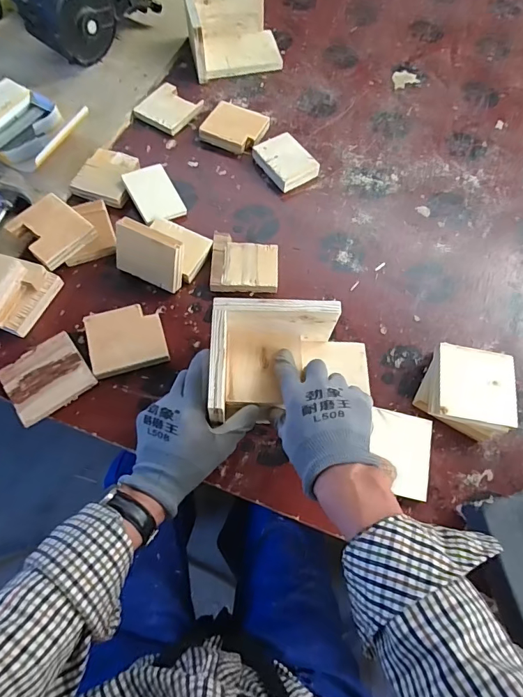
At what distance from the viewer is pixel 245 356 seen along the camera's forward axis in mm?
502

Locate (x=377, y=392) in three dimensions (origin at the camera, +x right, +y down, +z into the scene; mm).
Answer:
(145, 55, 537)

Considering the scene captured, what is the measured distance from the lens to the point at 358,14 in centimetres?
82.8

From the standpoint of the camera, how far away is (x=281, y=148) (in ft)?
2.179

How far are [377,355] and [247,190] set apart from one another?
12.73 inches

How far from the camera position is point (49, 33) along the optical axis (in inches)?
26.92

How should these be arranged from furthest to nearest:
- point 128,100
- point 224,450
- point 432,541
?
point 128,100 > point 224,450 > point 432,541

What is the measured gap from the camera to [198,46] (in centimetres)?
70.0

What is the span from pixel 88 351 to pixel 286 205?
35.9 centimetres

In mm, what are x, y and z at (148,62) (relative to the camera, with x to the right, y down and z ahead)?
(-200, -504, 756)

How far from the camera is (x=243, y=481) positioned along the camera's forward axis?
0.486 meters

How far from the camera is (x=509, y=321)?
1.900 feet

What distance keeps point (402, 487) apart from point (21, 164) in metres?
0.701

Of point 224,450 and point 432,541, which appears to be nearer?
point 432,541

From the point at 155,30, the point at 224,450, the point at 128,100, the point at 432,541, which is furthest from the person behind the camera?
the point at 155,30

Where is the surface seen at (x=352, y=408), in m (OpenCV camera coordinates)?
(0.088, 0.058, 0.414)

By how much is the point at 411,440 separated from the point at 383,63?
27.25 inches

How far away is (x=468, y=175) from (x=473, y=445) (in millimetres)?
433

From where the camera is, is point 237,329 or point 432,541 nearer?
point 432,541

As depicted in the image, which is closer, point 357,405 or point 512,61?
point 357,405

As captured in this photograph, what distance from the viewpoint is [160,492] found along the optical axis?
1.380ft

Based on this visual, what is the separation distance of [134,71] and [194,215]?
322mm

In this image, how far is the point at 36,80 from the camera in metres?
0.736
